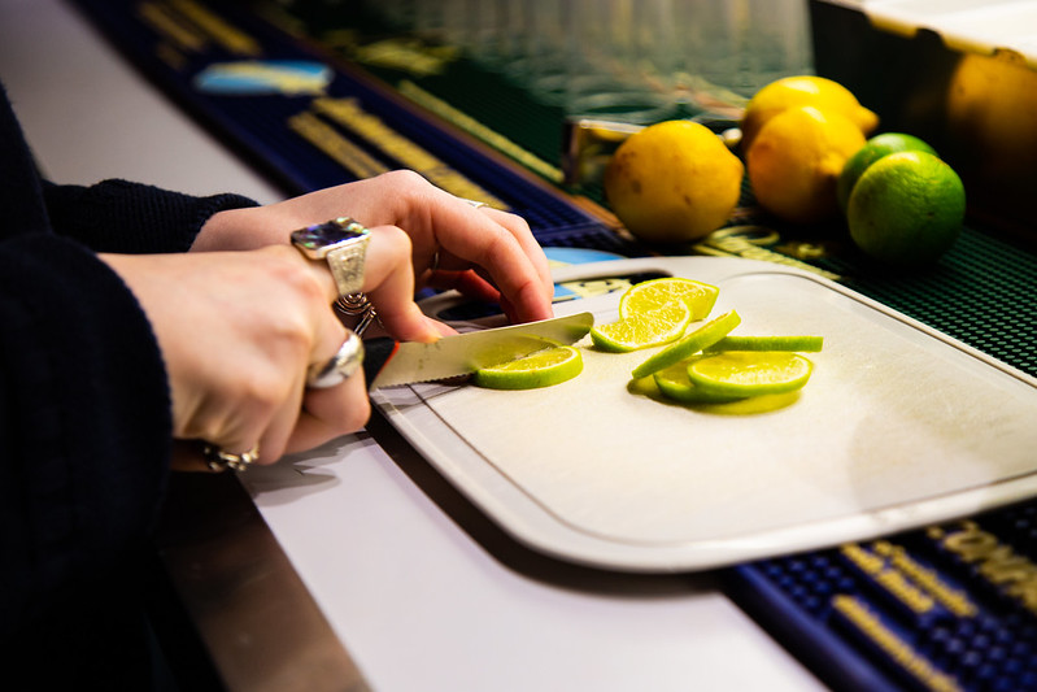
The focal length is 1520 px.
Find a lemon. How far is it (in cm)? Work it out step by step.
Pixel: (804, 96)
Endpoints: (745, 107), (878, 116)
Apparent size = √((878 − 745)² + (116 − 107)²) = 133 px
Physical size ≈ 7.6 cm
Depth = focal length × physical size ÷ apparent size = 1520 × 7.6 ÷ 133 = 86.9 cm
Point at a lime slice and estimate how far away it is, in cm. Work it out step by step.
Pixel: (750, 373)
Endpoints: (688, 375), (813, 369)
Apparent size = √((813 − 688)² + (375 − 369)²) = 125 px
Physical size ≈ 5.2 cm
Depth = focal length × physical size ÷ apparent size = 1520 × 5.2 ÷ 125 = 63.2 cm
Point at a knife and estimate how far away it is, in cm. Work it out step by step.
Pixel: (465, 349)
Endpoints: (364, 370), (592, 323)
Apparent size = √((592 − 364)² + (370 − 323)²) = 233 px
Physical size ≈ 10.0 cm
Depth = focal length × physical size ÷ apparent size = 1520 × 10.0 ÷ 233 = 65.2 cm
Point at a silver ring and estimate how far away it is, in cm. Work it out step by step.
Pixel: (336, 249)
Endpoints: (306, 226), (362, 275)
Apparent size = √((362 − 306)² + (275 − 226)²) = 74 px
Physical size ≈ 2.9 cm
Depth = focal length × physical size ÷ apparent size = 1520 × 2.9 ÷ 74 = 59.6 cm
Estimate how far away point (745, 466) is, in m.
0.594
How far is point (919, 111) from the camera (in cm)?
86.0
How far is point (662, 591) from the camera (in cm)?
55.3
